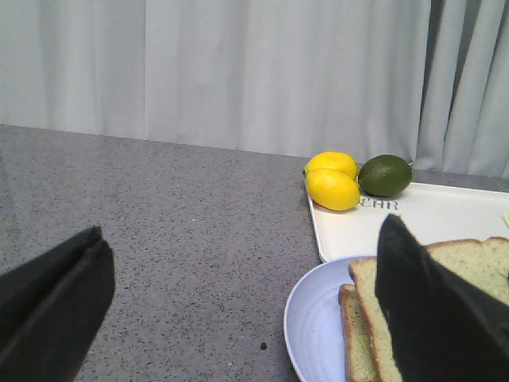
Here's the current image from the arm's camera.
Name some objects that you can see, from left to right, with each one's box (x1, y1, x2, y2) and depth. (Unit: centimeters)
light blue plate: [284, 256, 365, 382], 34.6 cm
yellow lemon: [304, 151, 359, 180], 59.0 cm
yellow lemon: [306, 168, 360, 211], 54.1 cm
white cutting board: [309, 183, 509, 262], 59.3 cm
bread slice: [339, 284, 379, 382], 29.4 cm
bread slice: [349, 237, 509, 382], 32.0 cm
green avocado: [358, 154, 412, 197], 59.2 cm

